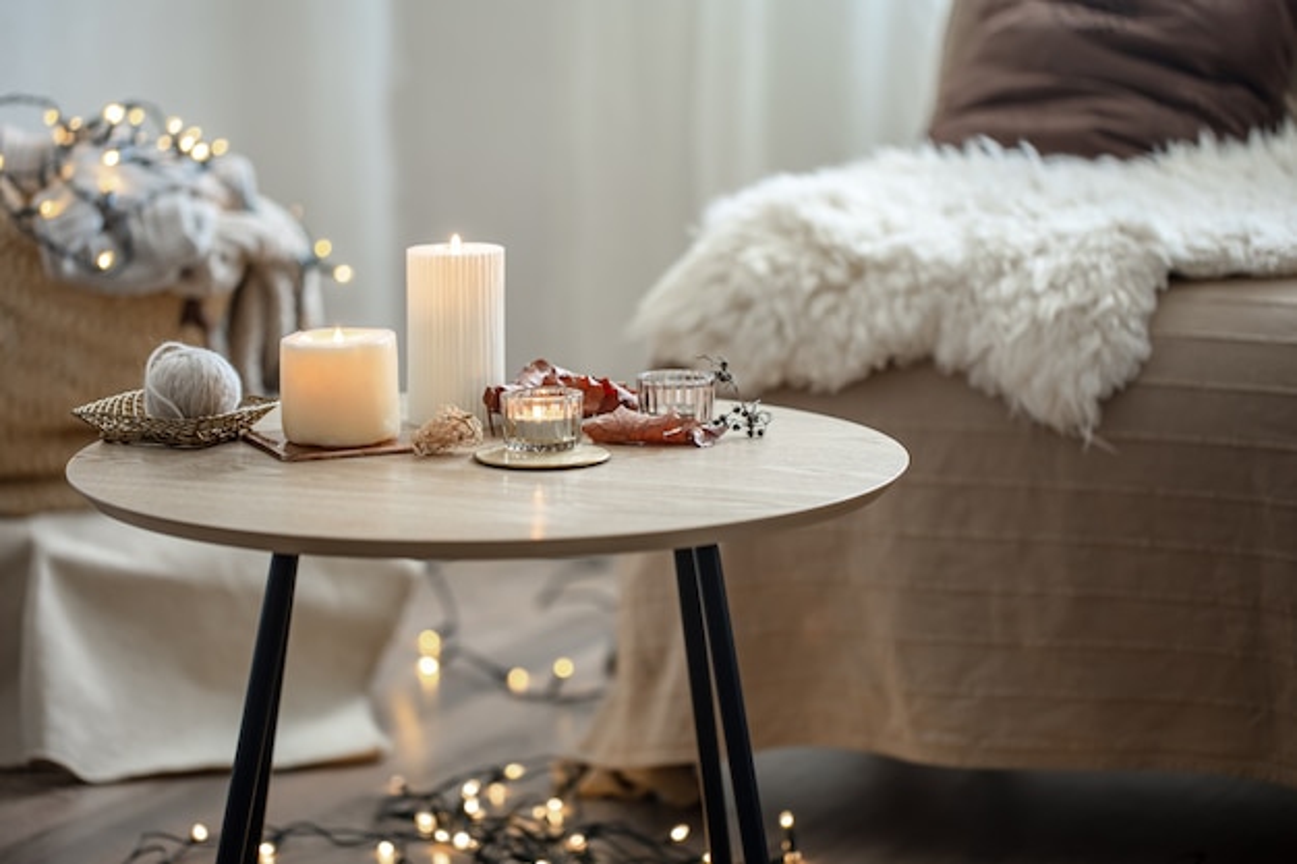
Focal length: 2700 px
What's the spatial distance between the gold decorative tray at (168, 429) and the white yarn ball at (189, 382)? 0.03 meters
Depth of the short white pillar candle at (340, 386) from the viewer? 1.66 meters
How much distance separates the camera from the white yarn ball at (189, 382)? 1.66 meters
